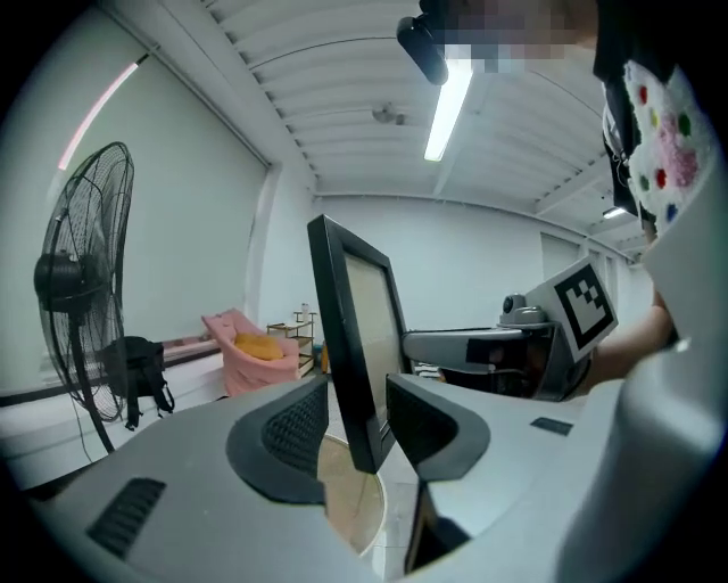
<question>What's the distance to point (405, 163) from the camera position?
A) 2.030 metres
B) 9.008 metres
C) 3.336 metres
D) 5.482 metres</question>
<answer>A</answer>
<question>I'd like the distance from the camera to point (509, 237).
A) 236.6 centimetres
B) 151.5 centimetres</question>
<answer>A</answer>
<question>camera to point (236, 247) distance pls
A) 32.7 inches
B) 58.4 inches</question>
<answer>B</answer>
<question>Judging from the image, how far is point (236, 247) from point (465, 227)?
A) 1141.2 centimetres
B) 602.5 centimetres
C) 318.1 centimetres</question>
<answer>C</answer>
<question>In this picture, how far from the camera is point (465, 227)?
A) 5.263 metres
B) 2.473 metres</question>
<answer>B</answer>
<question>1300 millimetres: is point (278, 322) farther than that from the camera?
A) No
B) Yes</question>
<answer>B</answer>
